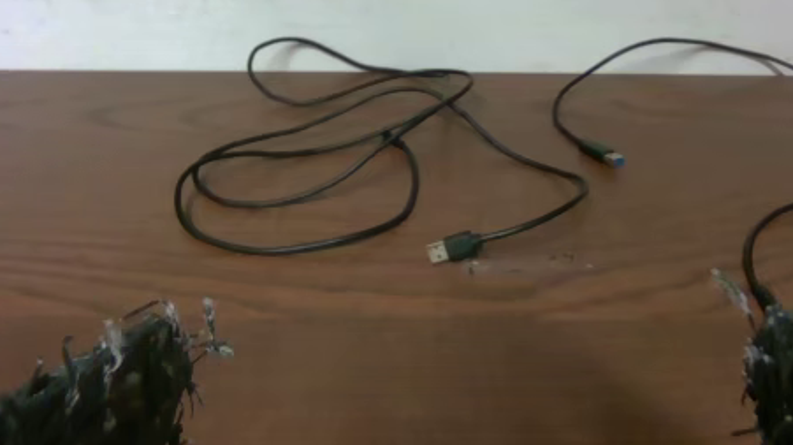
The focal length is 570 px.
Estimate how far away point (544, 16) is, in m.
0.583
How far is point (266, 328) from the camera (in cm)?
31.5
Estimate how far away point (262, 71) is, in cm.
61.1
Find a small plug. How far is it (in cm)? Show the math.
Position in the image: (461, 247)
Opposite edges: (428, 254), (482, 241)
Size in the image = sqrt((482 - 428)**2 + (254 - 241)**2) = 56 px
Actual size ~ 3.6 cm
Distance from the camera = focal length * actual size / size in the image = 570 * 3.6 / 56 = 36.6 cm
